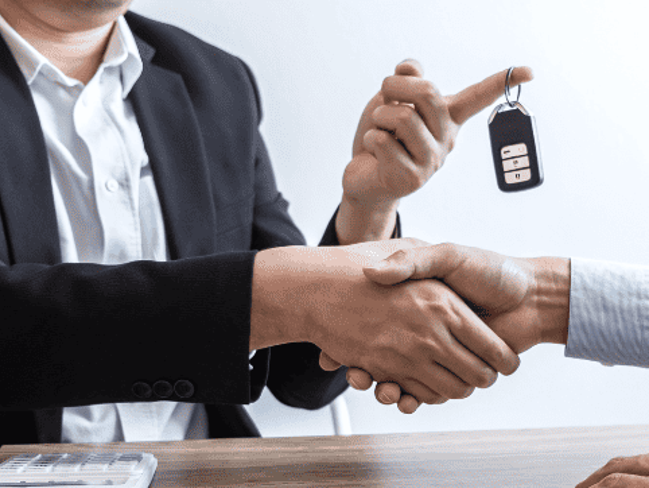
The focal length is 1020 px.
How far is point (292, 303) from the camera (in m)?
0.702
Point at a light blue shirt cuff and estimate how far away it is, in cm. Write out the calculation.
Pixel: (611, 313)
Edges: (605, 262), (618, 363)
Apparent size = √((618 - 605)² + (363 - 262)²) = 102 px
Physical size ≈ 7.5 cm
Depth = focal length · physical size / apparent size = 1020 · 7.5 / 102 = 75.0 cm
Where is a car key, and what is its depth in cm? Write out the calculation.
Pixel: (515, 144)
Edges: (508, 69), (521, 190)
Apparent size = √((521 - 508)² + (190 - 69)²) = 122 px
Physical size ≈ 9.4 cm
Depth = focal length · physical size / apparent size = 1020 · 9.4 / 122 = 78.6 cm
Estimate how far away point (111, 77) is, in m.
0.912
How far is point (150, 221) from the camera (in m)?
0.889
